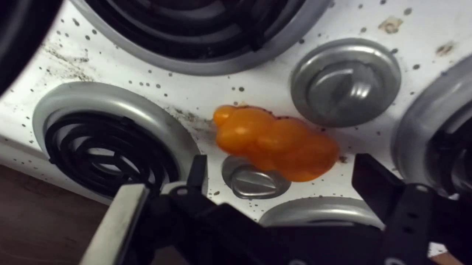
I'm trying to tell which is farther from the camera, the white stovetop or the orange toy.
The orange toy.

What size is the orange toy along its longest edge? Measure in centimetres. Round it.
8 centimeters.

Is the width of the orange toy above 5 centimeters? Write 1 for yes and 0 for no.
0

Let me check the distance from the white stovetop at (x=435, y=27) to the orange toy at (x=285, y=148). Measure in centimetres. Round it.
9 centimeters.

